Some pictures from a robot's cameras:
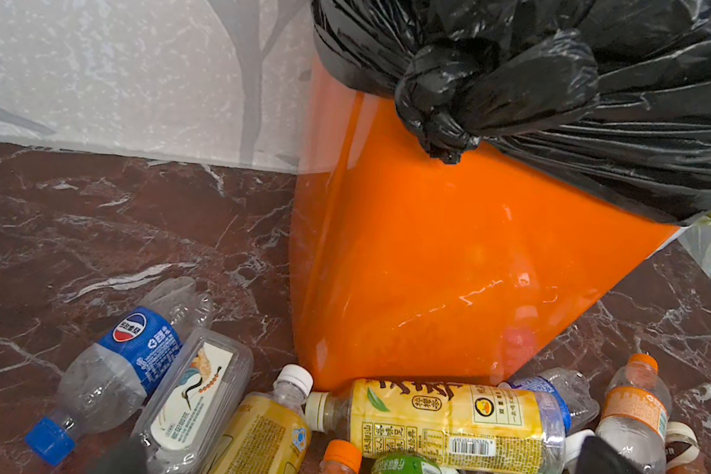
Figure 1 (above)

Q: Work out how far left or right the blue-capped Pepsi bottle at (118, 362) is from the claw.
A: 184 millimeters to the left
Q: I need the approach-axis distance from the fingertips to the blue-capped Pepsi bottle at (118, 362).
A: approximately 195 millimeters
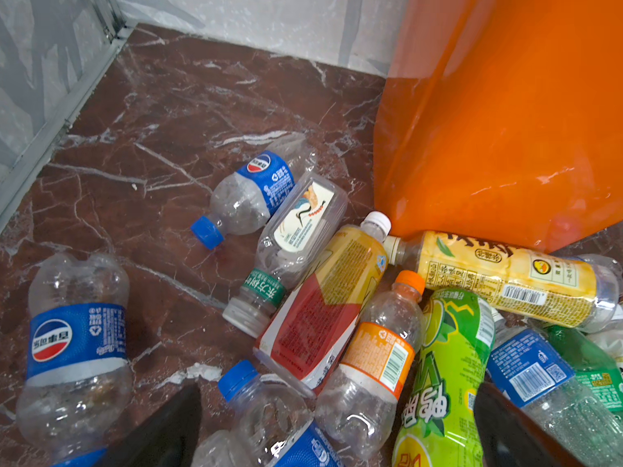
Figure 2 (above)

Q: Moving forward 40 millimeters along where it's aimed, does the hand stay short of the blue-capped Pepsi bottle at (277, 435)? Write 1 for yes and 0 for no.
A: 1
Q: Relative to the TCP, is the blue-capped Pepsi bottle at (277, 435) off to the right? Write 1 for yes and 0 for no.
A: 0
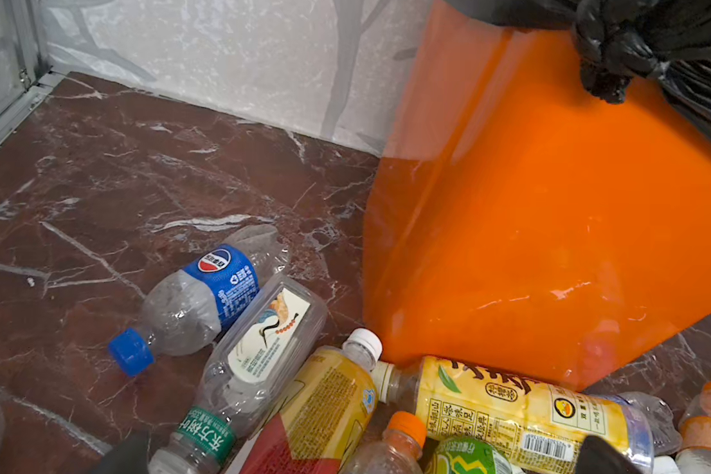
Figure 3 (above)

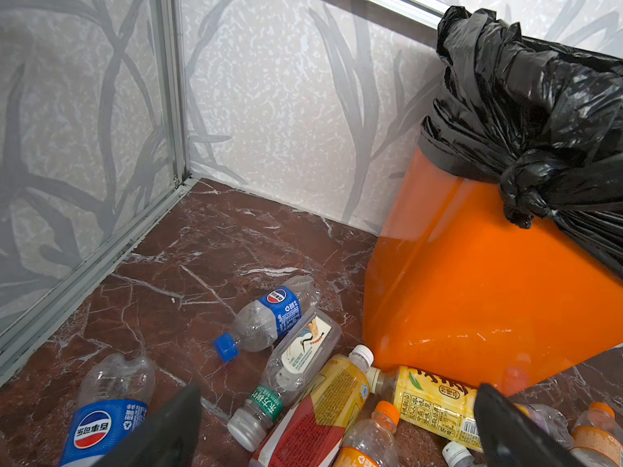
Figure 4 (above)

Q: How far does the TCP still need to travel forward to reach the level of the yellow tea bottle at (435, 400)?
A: approximately 159 millimeters
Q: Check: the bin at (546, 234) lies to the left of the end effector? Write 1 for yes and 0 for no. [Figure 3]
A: 0
